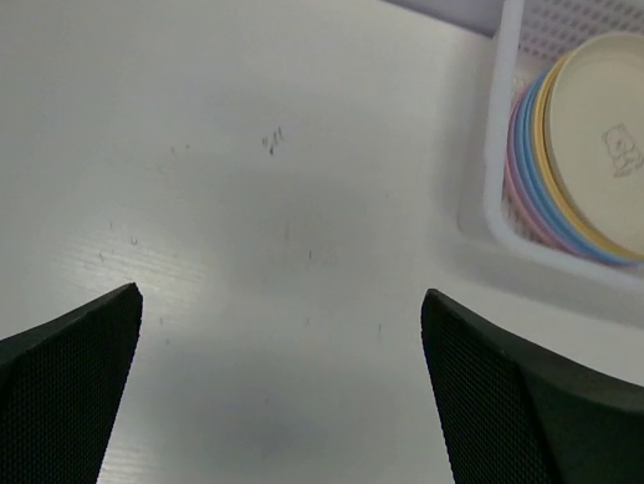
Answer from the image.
1. Work out how far the plastic bin at pixel x=497, y=122 is from the camera's viewpoint. Answer in a sentence.
The estimated depth of the plastic bin at pixel x=497, y=122 from the camera is 36.8 cm.
2. Work out how far point x=338, y=358 is from the camera's viewpoint. Answer in a sentence.
The estimated depth of point x=338, y=358 from the camera is 40.2 cm.
3. Work out how far point x=318, y=248 is from the camera's viewpoint. Answer in a sentence.
The estimated depth of point x=318, y=248 from the camera is 41.3 cm.
4. Work out how far point x=538, y=21 is from the camera's viewpoint. Answer in a sentence.
The estimated depth of point x=538, y=21 from the camera is 45.7 cm.
5. Work out how far point x=454, y=286 is from the camera's viewpoint. Answer in a sentence.
The estimated depth of point x=454, y=286 from the camera is 44.3 cm.
6. Work out how far point x=515, y=90 is from the camera's viewpoint. Answer in a sentence.
The estimated depth of point x=515, y=90 from the camera is 49.8 cm.
